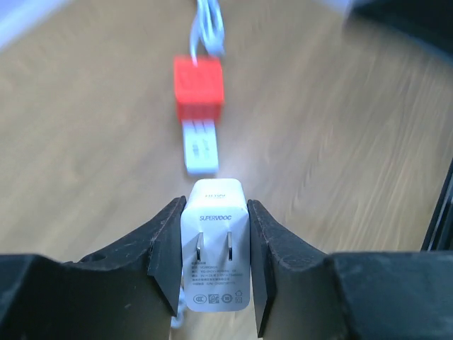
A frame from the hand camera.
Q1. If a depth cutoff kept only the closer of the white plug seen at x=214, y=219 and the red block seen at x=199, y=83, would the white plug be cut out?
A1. no

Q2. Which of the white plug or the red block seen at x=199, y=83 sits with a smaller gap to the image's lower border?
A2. the white plug

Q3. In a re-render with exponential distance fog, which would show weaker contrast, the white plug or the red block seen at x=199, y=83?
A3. the red block

